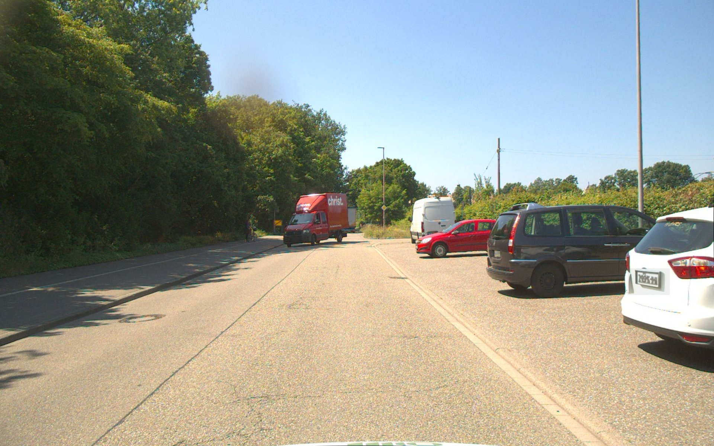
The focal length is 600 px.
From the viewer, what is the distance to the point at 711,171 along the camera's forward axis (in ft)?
59.8

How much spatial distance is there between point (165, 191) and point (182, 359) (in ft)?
90.7

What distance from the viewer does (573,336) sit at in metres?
7.82

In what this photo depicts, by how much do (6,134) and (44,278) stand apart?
18.1 ft

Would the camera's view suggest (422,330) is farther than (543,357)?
Yes

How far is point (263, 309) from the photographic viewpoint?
35.1 feet

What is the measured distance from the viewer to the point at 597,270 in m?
11.5

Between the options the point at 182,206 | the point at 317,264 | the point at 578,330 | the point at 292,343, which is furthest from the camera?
the point at 182,206

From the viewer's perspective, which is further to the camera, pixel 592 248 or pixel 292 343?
pixel 592 248

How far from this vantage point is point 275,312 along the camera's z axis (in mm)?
10397

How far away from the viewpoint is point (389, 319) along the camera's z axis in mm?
9777

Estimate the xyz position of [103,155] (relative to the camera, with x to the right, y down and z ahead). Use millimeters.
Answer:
(-10297, -2395, 23810)

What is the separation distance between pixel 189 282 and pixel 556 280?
34.4 ft

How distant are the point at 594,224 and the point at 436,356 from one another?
6873 millimetres

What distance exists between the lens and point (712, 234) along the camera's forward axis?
5.87 m

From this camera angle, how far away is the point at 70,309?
1122 centimetres

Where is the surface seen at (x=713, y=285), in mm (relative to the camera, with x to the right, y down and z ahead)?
(3387, 605, 5793)

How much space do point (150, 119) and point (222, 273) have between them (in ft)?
34.9

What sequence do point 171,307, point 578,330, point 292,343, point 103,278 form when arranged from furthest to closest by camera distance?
point 103,278 → point 171,307 → point 578,330 → point 292,343

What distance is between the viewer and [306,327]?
8.93 m

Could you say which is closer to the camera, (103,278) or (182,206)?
(103,278)

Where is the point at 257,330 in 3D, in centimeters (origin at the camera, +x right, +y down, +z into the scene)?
(-149, 151, 850)

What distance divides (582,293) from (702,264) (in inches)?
250
